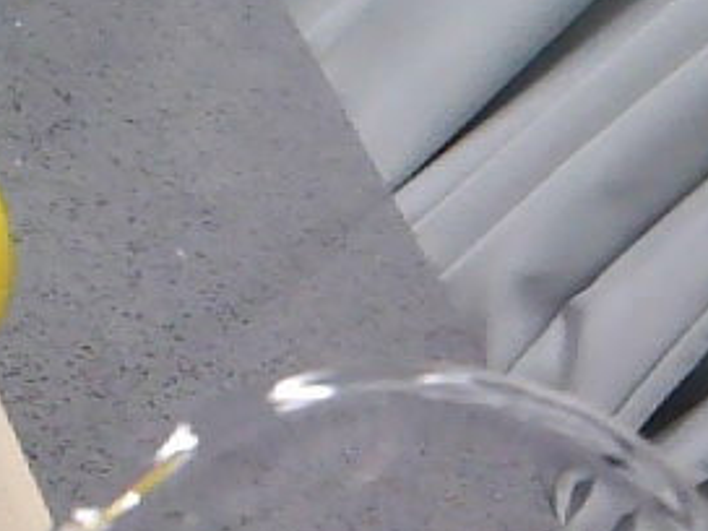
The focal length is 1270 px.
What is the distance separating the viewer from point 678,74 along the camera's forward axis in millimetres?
581

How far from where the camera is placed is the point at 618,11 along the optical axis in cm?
64.4

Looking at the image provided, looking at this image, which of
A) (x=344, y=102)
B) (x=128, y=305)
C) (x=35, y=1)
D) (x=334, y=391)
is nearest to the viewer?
(x=334, y=391)

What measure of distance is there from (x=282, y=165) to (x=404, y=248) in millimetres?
84

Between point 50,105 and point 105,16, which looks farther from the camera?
point 105,16

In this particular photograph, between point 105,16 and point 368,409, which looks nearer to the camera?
point 368,409

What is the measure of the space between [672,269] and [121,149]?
25.3cm

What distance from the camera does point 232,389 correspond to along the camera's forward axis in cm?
47.9

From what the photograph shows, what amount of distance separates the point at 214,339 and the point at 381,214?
7.55 inches

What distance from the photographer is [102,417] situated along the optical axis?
0.42 metres

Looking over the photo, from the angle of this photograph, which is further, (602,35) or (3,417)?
(602,35)

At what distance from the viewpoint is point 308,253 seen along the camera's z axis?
581 mm

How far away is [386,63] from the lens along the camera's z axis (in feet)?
2.27

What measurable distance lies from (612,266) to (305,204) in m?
0.15

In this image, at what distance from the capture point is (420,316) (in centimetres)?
62.6

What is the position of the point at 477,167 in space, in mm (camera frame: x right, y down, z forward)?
(64, -51, 662)

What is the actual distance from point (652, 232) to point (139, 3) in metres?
0.26

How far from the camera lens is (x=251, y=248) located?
0.55m

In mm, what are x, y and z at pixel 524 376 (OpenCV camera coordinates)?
(88, 57, 649)

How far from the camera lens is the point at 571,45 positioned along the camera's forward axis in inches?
25.96

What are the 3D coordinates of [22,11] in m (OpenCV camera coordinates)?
(-0.133, -0.101, 0.527)

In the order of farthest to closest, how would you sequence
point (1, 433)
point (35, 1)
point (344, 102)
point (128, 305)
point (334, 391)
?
point (344, 102), point (35, 1), point (128, 305), point (1, 433), point (334, 391)
